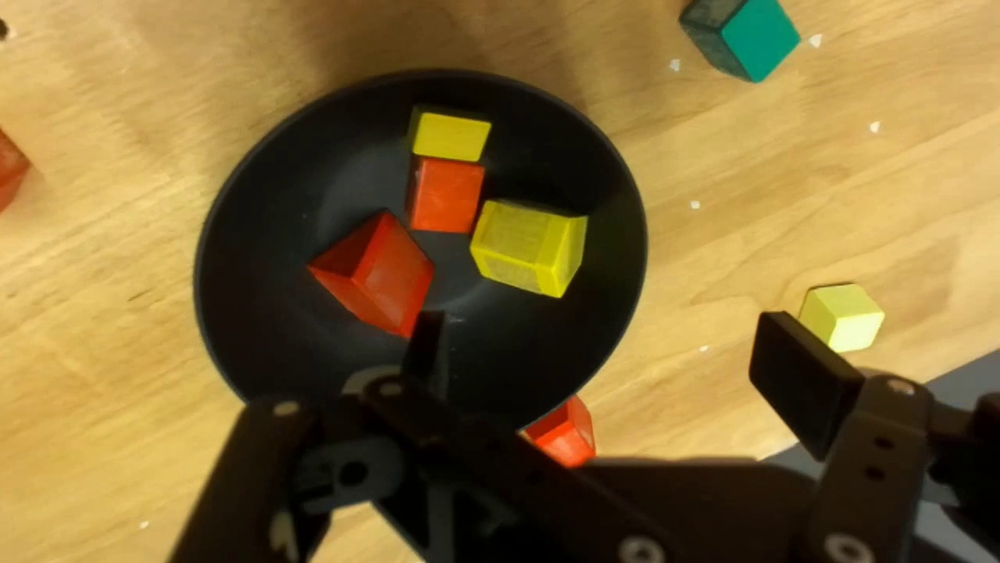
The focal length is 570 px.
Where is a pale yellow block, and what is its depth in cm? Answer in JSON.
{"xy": [844, 317], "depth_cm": 34.7}
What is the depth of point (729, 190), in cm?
31.0
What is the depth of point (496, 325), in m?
0.29
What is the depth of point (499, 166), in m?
0.25
